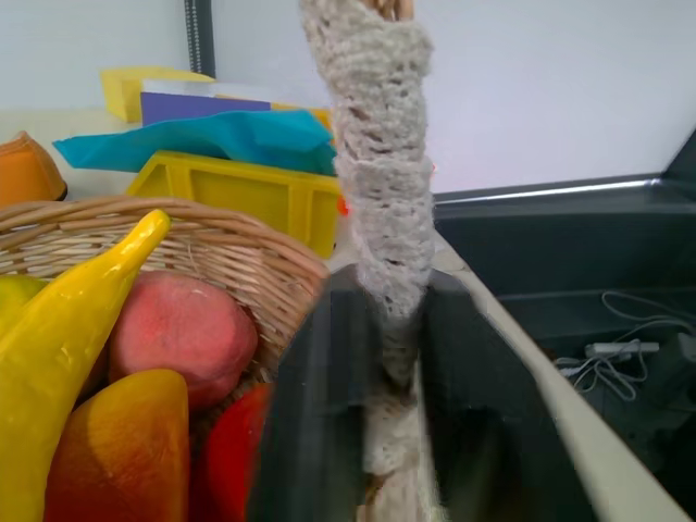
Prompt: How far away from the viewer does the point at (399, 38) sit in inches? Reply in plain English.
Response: It's 2.5 inches away.

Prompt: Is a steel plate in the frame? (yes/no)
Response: No.

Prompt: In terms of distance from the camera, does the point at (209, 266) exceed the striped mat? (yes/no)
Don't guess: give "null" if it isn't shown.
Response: null

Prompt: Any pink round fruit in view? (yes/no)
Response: Yes.

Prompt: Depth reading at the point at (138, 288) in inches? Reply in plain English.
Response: That's 7.7 inches.

